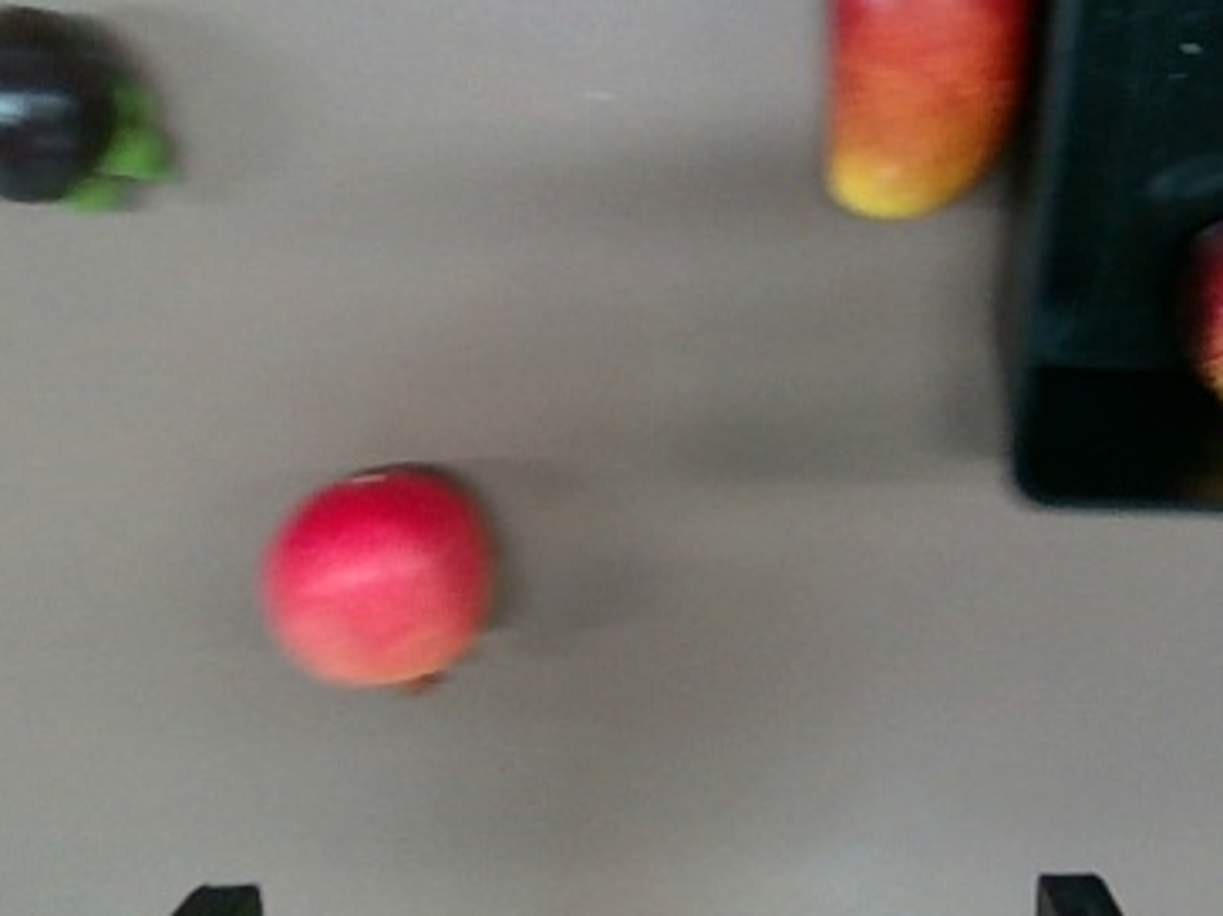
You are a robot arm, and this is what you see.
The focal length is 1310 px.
The physical width of the pomegranate comes out to 84mm.
Seen from the camera, the pomegranate lies at a depth of 457mm.
